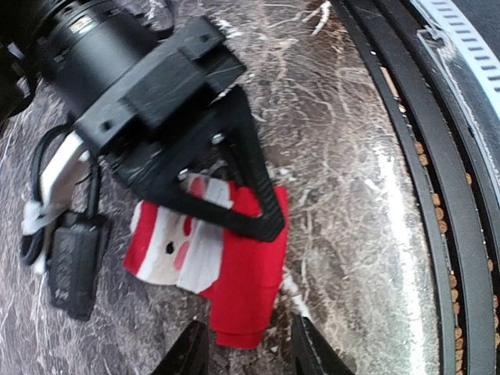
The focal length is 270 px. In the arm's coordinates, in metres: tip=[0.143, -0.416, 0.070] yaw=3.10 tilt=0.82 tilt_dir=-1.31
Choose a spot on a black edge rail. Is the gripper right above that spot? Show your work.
Black edge rail: at (445, 308)
Going straight down, the gripper lands at: (279, 313)
Offset right in the picture ≈ 0.100 m
Offset up in the picture ≈ -0.008 m
Picture right, in the arm's axes = (cos(yaw), sin(yaw)) = (cos(3.10), sin(3.10)) = (-0.999, 0.042)
Picture up, in the arm's axes = (-sin(yaw), cos(yaw)) = (-0.042, -0.999)
Move = offset right × picture right + offset up × picture up = 0.100 × (-0.999, 0.042) + (-0.008) × (-0.042, -0.999) = (-0.100, 0.012) m
New position = tip + move = (0.143, -0.416) + (-0.100, 0.012) = (0.043, -0.404) m
Distance to move = √((-0.100)² + 0.012²) = 0.101 m
Lined up (within 0.02 m)? 0.101 ≥ 0.02, so no
